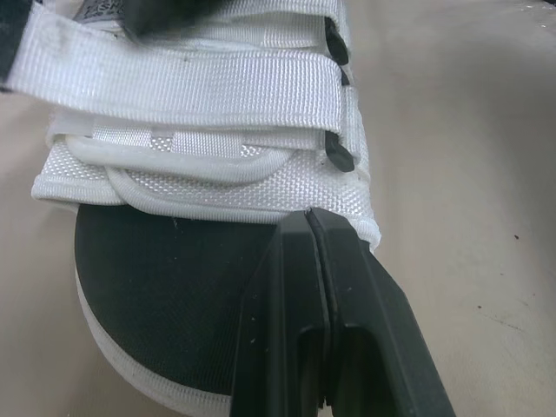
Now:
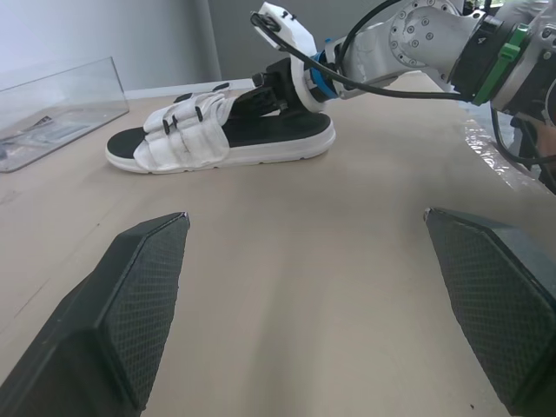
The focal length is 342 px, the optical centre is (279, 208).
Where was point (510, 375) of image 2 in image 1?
on the gripper
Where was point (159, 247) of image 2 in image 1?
on the gripper
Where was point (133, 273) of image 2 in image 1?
on the gripper
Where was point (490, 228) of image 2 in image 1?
on the gripper
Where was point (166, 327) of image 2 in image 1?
on the gripper
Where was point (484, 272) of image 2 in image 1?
on the gripper
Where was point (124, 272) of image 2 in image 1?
on the gripper
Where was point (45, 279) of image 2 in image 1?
out of view
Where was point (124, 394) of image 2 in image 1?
on the gripper
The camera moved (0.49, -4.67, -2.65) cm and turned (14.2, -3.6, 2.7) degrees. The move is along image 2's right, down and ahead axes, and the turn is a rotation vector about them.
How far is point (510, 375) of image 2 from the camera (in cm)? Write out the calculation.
In image 1: it moves with the camera, so can't triangulate
Estimated depth ~ 6.5 cm
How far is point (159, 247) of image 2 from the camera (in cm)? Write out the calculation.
In image 1: it moves with the camera, so can't triangulate
Estimated depth ~ 7.8 cm
